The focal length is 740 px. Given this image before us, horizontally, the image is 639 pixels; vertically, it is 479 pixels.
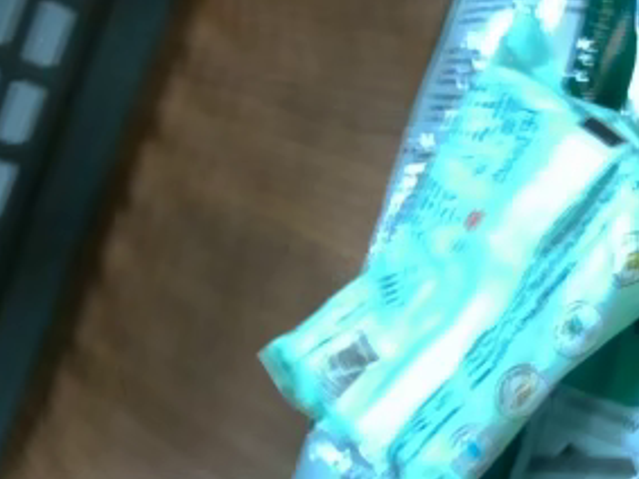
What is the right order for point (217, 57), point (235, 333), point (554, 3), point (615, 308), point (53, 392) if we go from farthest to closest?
point (53, 392) > point (217, 57) > point (235, 333) > point (554, 3) > point (615, 308)

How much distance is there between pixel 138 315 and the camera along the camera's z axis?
1.092ft

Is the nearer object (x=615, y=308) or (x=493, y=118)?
(x=615, y=308)

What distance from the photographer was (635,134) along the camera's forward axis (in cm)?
15.7

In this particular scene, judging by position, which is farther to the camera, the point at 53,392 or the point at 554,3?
the point at 53,392

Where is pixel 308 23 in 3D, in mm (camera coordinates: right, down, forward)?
(-3, -85, 301)

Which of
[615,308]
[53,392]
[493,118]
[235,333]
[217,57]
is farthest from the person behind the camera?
[53,392]

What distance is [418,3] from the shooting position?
264mm

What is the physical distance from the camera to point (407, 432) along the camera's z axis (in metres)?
0.176

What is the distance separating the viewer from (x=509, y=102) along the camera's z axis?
178 mm

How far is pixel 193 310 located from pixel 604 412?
0.606 feet

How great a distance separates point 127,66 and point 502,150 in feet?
0.794

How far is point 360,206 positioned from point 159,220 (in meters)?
0.116

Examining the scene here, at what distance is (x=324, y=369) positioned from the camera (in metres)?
0.203

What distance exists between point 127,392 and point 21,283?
0.080 m

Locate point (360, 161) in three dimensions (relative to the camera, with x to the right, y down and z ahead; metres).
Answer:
(0.015, -0.027, 0.265)

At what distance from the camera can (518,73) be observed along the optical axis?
0.586 ft

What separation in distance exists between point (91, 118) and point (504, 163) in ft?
0.797

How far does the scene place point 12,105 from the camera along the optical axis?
0.330 m

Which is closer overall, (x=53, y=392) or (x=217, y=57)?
(x=217, y=57)

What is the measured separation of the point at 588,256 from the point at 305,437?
0.132 meters

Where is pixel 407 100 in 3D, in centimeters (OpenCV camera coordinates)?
(3.1, -4.8, 25.7)

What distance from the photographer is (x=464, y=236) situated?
0.591 ft
